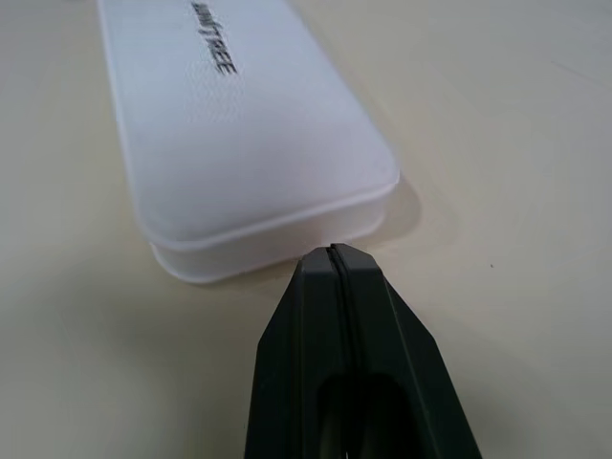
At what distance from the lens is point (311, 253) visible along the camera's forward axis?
0.081 m

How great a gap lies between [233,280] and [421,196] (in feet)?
0.242

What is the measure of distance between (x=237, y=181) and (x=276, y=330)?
44 mm

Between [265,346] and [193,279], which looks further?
[193,279]

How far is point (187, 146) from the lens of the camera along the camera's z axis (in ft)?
0.330

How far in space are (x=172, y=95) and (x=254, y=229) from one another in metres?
0.050

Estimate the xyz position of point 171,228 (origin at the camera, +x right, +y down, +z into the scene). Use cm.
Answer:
(-3.0, 0.0, 8.8)

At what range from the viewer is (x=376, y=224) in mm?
123

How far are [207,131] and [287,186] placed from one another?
0.093 ft

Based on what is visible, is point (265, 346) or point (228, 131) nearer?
point (265, 346)

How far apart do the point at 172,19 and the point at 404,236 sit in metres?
0.107

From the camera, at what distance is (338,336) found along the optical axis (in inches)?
2.45

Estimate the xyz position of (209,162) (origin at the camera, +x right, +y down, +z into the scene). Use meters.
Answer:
(-0.024, -0.017, 0.098)

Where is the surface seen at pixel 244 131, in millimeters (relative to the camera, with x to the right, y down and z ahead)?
(-16, -27, 104)

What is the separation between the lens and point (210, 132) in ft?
0.338

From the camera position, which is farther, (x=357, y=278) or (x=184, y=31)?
(x=184, y=31)

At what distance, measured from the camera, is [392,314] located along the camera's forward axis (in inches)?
2.54

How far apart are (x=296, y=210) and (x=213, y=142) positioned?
3.0 cm

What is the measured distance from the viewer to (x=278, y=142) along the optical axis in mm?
103

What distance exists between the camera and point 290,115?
0.109 meters

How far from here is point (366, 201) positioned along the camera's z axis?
98mm
